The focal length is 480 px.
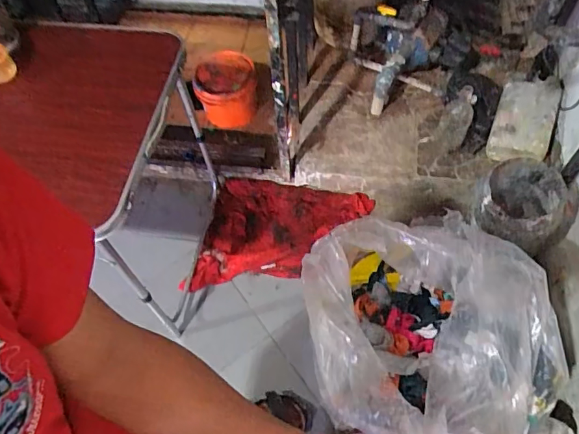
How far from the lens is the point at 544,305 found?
1.012 meters

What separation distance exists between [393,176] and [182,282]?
2.601ft

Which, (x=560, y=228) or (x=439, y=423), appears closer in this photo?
(x=439, y=423)

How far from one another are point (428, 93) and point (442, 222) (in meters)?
0.729

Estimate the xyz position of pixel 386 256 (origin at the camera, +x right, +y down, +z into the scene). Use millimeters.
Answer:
(242, 98, 1200)

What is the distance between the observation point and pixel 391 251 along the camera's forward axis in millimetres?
1209

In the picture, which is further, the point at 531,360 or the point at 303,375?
the point at 303,375

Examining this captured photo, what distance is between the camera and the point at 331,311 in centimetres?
112.0

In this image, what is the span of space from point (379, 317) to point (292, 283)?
46.2 centimetres

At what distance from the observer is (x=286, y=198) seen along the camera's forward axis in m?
1.741

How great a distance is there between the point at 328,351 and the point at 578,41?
87.2 centimetres

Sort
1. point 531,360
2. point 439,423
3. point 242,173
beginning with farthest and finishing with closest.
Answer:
1. point 242,173
2. point 531,360
3. point 439,423

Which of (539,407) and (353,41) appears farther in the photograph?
(353,41)

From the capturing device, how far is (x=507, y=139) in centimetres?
154.4

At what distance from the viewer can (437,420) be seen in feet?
2.802

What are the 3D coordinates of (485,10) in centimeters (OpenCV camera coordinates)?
(65.3, -68.6, 160.8)

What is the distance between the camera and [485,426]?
877 millimetres

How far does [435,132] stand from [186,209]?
94.3 cm

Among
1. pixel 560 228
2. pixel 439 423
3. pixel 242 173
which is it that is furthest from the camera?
pixel 242 173

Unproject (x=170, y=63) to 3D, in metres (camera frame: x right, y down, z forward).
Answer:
(-0.270, -0.347, 1.097)

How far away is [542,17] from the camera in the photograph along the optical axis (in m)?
1.047

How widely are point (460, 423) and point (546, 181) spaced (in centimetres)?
90.7

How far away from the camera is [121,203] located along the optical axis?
950 millimetres
